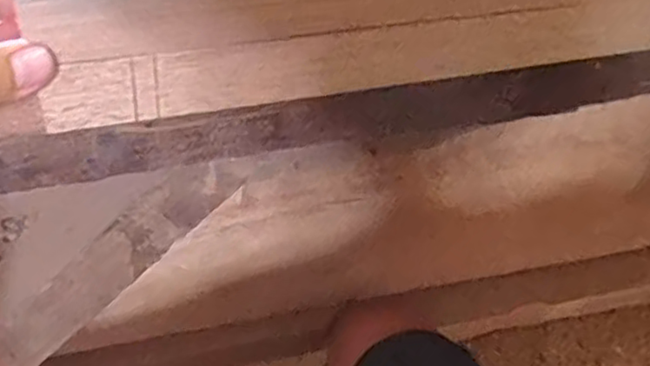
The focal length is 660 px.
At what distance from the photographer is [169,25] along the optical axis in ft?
0.881

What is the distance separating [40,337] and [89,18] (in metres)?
0.284

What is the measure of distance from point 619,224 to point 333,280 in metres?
0.363

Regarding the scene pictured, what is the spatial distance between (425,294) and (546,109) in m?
0.406

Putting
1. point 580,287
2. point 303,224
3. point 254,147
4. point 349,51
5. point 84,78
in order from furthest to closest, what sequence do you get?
point 580,287, point 303,224, point 254,147, point 349,51, point 84,78

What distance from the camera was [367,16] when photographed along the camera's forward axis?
1.000 ft

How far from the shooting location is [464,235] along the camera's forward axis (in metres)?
0.741

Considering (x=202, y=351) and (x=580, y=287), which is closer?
(x=202, y=351)

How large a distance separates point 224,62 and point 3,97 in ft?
0.310

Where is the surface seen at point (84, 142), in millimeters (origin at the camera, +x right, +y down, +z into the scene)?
(-116, -20, 310)

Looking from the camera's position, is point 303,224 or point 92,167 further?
point 303,224

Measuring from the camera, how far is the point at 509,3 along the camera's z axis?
0.329 m

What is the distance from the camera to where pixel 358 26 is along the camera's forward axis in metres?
0.307

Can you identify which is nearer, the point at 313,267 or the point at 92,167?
the point at 92,167

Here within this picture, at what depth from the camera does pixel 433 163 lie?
0.637m

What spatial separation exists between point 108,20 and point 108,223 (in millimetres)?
177

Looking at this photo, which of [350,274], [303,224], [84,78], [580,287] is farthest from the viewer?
[580,287]

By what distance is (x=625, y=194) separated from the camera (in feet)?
2.570

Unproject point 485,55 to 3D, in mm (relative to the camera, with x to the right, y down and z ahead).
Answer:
(82, -66, 347)

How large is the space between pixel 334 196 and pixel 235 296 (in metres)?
0.160

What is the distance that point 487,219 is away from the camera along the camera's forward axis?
733 mm

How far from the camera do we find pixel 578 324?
3.183 ft

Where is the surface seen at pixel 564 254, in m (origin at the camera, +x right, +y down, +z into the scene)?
(0.285, 0.084, 0.830)
